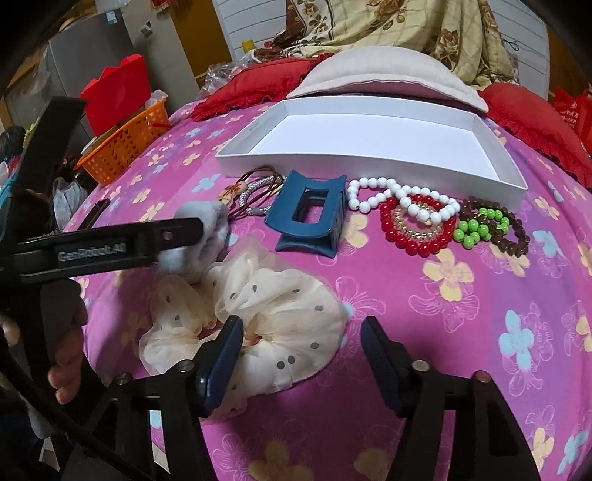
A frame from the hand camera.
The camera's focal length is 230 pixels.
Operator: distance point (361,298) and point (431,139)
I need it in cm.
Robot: roughly 24.9 centimetres
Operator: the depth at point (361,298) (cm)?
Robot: roughly 13.8 centimetres
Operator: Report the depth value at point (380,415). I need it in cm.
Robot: roughly 9.6 centimetres
